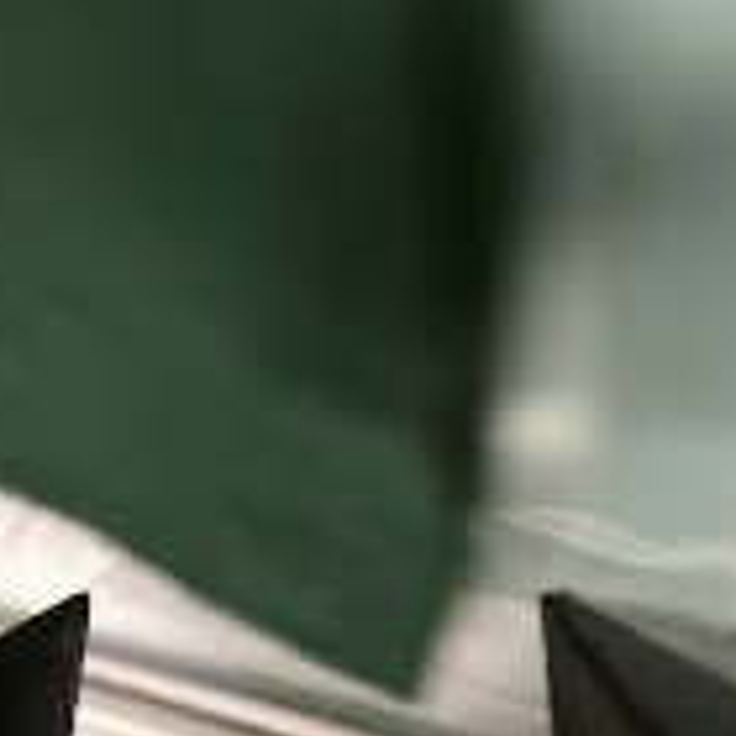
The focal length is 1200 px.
Prompt: Could you work out the distance between the surface at (680,454) and the surface at (339,13)? I need it in inches. Tell me briefly.
Response: They're about 3.0 inches apart.

Prompt: From the surface at (633,428), how far is the surface at (533,649)? I need it in inches. Tell me briefly.
Response: I'd say 2.9 inches.

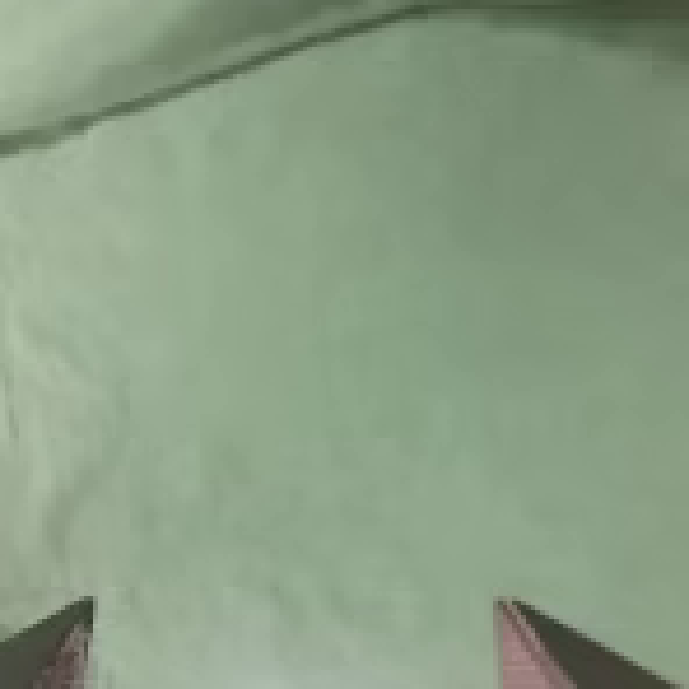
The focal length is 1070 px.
Prompt: Could you work out the distance between the surface at (570,542) and the surface at (528,304)? I need it in inches. Tell me briefly.
Response: They're about 2.5 inches apart.

Prompt: From the surface at (449,486), how far is the surface at (62,570)? I need it in inches. Tell me briefly.
Response: I'd say 7.8 inches.

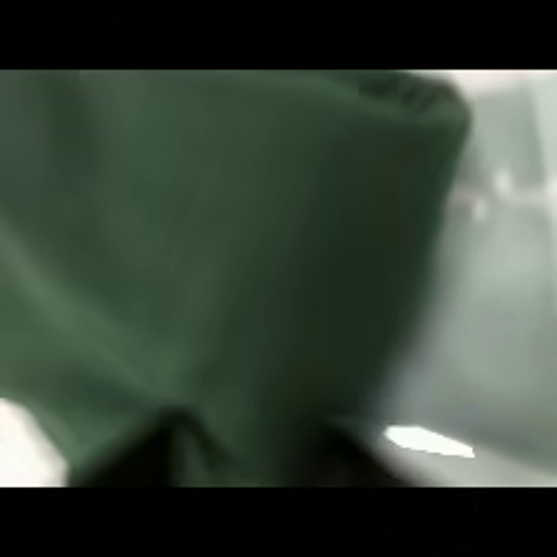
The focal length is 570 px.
Prompt: Could you work out the distance between the surface at (555,369) and the surface at (458,421)? I need it in inches. Tell me briefly.
Response: They're about 1.2 inches apart.

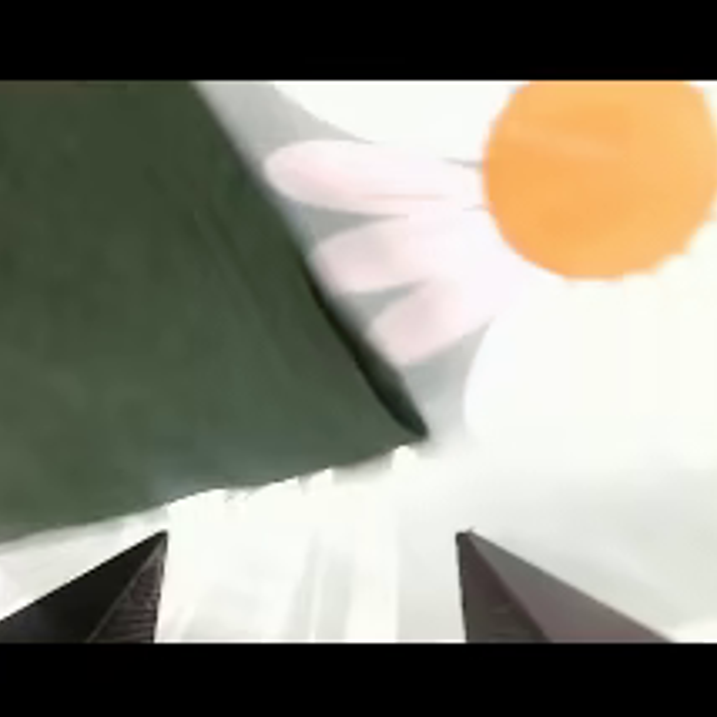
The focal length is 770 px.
Prompt: Could you work out the distance between the surface at (346,319) and the surface at (306,581)? I need it in inches. Tell me briefly.
Response: They're about 4.4 inches apart.

